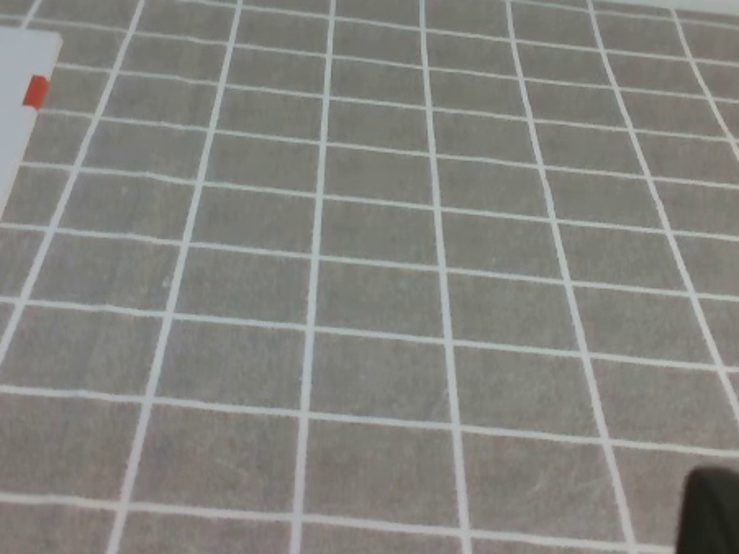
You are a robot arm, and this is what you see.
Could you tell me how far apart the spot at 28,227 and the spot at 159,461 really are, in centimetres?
11.8 centimetres
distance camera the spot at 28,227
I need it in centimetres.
35.8 centimetres
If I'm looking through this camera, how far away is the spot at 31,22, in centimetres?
46.8 centimetres
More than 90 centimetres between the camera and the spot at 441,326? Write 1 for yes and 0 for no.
0
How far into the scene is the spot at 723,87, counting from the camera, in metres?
0.505 metres
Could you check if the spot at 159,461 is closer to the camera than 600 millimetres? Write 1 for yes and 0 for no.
1
